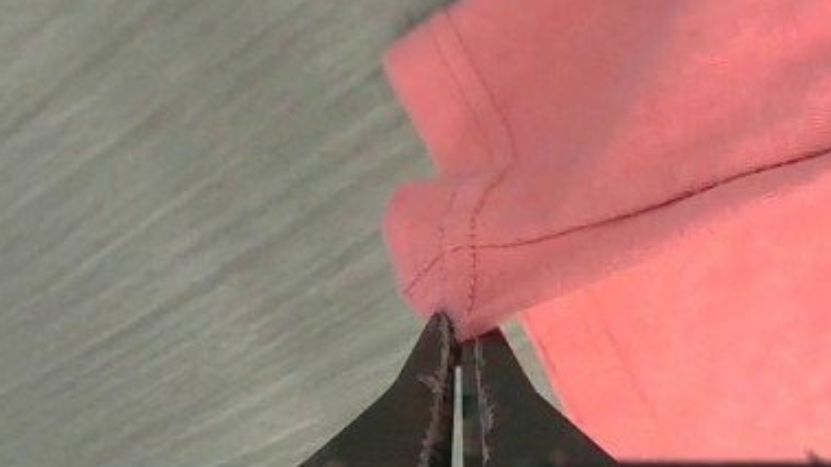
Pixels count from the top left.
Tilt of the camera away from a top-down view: 25°
